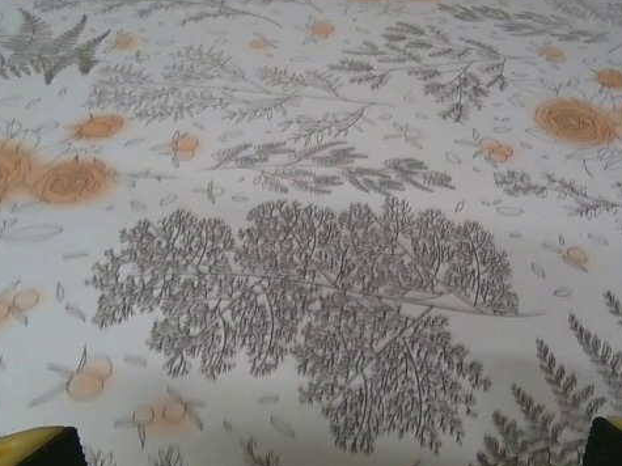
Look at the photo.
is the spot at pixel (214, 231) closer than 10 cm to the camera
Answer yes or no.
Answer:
no
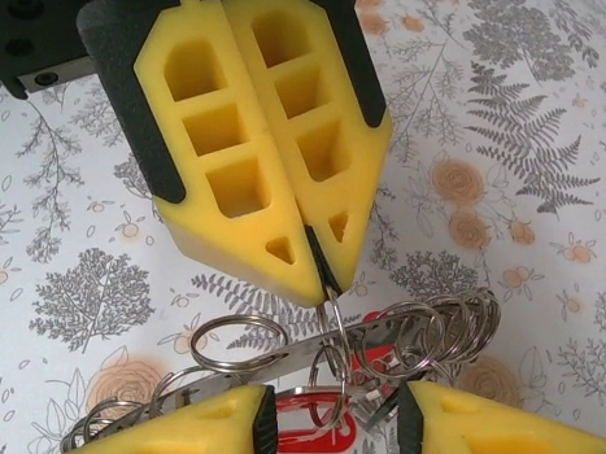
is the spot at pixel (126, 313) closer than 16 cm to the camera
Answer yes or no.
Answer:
no
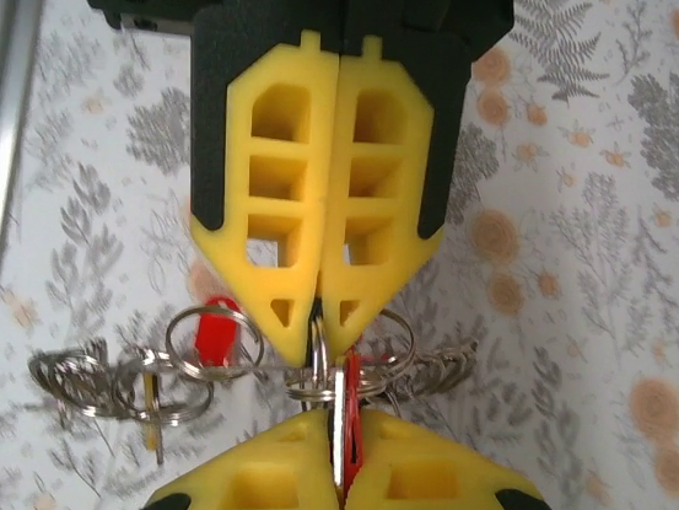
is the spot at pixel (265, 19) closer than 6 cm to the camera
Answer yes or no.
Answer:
no
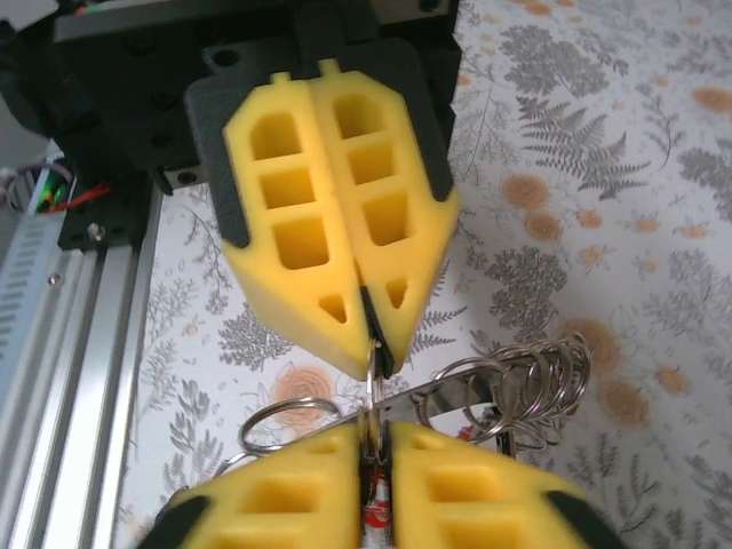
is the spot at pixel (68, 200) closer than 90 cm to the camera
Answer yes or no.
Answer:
yes
